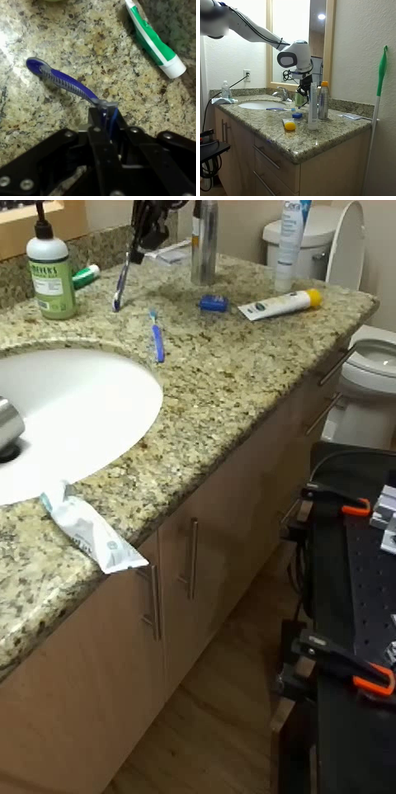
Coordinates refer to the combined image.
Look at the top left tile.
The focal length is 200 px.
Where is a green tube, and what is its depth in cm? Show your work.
Position in the image: (153, 38)
Edge pixels: (128, 13), (180, 75)
Size in the image = √((180 - 128)² + (75 - 13)²) = 81 px
Real size ≈ 11.0 cm
Depth = focal length × real size / size in the image = 200 × 11.0 / 81 = 27.2 cm
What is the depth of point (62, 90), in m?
0.247
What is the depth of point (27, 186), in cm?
8.5
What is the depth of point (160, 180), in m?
0.080
